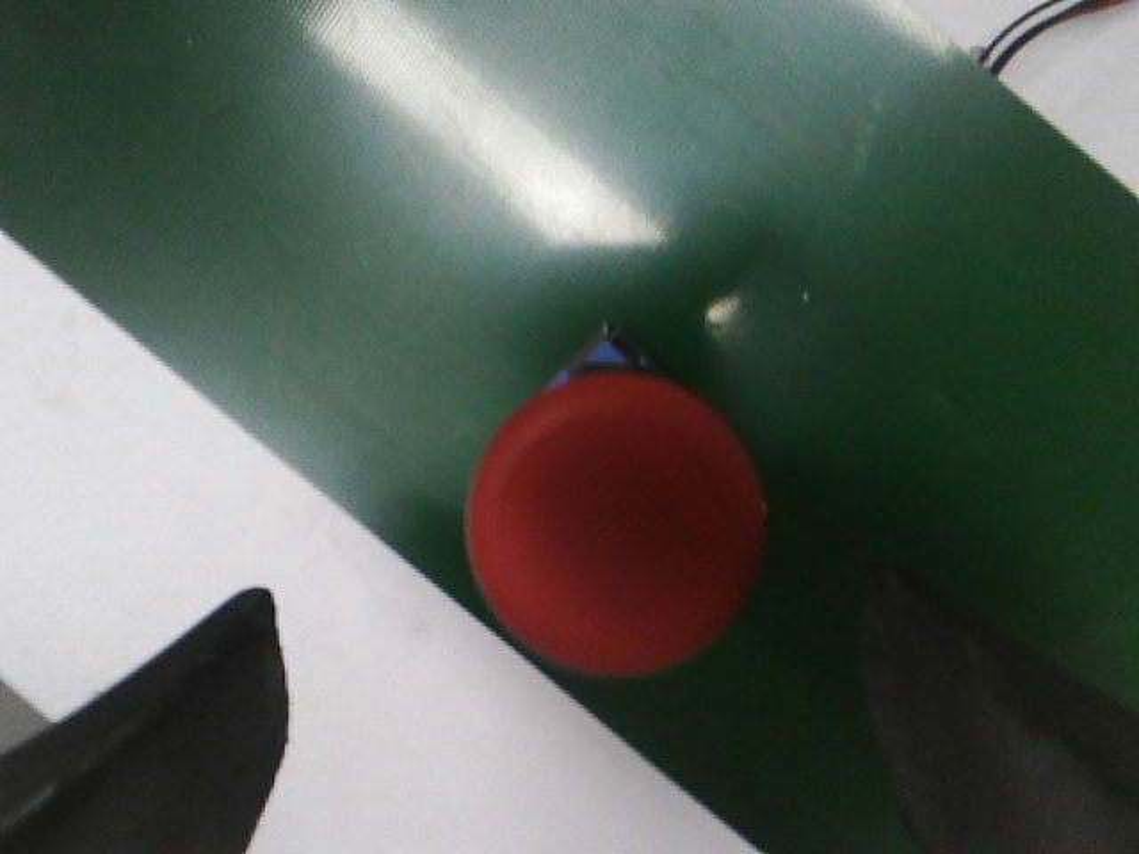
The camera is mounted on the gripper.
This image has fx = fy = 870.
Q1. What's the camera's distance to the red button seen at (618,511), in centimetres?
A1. 11.0 centimetres

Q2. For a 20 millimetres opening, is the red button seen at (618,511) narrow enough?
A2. no

